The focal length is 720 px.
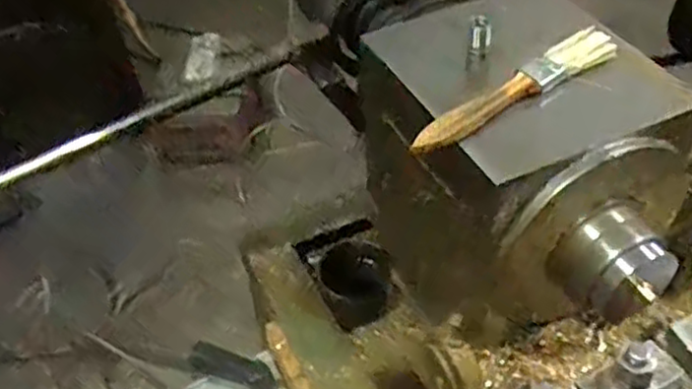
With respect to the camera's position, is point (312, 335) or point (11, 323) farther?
point (11, 323)

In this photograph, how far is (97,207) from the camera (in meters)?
1.780

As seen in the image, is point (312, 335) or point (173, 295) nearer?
point (312, 335)

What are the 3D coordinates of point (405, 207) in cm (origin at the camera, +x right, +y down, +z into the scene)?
(4.4, 1.0, 54.1)

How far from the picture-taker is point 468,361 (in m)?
0.516

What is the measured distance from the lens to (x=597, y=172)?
1.365ft

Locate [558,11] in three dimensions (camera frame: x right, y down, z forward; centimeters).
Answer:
(15.8, -13.6, 53.2)

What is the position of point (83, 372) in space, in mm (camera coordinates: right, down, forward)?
(-558, 378, 1557)

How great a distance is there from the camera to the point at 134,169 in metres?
1.807

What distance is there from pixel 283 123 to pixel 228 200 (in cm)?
25.5

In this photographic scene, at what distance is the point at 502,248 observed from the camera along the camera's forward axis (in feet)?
1.416

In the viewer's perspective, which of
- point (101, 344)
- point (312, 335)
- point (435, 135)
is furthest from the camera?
point (101, 344)

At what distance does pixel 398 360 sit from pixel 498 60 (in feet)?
0.985

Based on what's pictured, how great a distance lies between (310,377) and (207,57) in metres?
1.508

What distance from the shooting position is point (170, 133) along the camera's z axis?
181.8 centimetres

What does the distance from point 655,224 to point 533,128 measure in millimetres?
126

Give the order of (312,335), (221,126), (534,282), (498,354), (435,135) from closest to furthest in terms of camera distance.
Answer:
(435,135), (534,282), (498,354), (312,335), (221,126)

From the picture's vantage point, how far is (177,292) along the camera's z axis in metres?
1.724

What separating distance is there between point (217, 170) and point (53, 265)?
461 mm

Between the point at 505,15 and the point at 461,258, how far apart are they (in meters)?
0.181

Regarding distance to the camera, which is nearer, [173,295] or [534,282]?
[534,282]

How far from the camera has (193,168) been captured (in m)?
1.899

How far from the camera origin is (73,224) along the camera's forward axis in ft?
5.756
